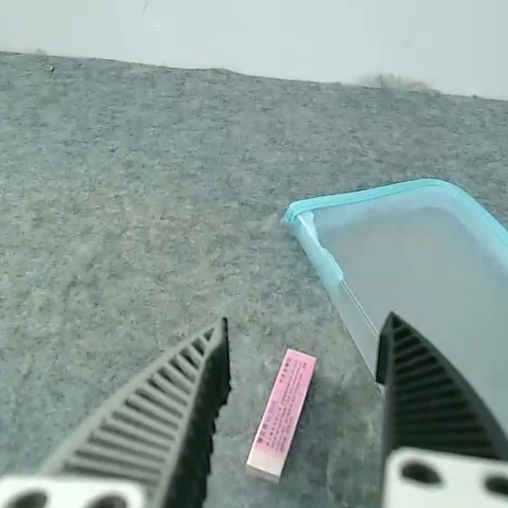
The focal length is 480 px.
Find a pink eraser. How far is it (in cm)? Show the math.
Pixel: (282, 413)
Edge pixels: (266, 409), (299, 420)
Size in pixels = √((299 - 266)² + (420 - 409)²) = 35 px
Actual size ≈ 1.5 cm
Distance from the camera = focal length · actual size / size in pixels = 480 · 1.5 / 35 = 20.6 cm
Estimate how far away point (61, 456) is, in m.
0.08
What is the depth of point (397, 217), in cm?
29.8
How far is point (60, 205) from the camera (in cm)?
29.7
